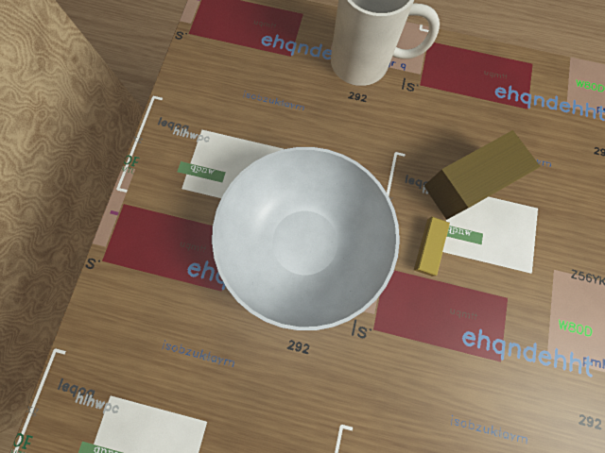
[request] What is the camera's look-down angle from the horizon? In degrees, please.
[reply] 77
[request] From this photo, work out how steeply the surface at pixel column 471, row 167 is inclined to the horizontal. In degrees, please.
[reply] 0
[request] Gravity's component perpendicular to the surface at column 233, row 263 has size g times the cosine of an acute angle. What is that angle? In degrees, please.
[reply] 58
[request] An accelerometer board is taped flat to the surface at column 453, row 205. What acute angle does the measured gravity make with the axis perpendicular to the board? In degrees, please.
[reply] 90
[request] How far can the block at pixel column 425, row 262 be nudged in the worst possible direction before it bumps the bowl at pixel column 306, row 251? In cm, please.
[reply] 4.5
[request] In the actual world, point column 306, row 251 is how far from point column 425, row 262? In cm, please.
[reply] 12.4
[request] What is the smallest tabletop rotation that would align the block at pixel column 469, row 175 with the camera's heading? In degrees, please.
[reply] 57
